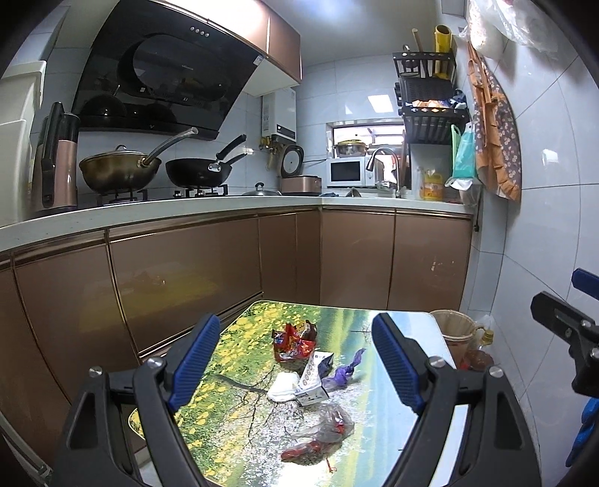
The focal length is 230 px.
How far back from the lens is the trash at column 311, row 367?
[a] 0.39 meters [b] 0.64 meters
a
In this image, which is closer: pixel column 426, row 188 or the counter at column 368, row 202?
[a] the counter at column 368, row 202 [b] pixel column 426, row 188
a
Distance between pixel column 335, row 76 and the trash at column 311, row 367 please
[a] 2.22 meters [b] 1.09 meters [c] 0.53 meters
a
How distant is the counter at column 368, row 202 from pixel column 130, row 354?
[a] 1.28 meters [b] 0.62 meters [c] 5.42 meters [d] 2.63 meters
a
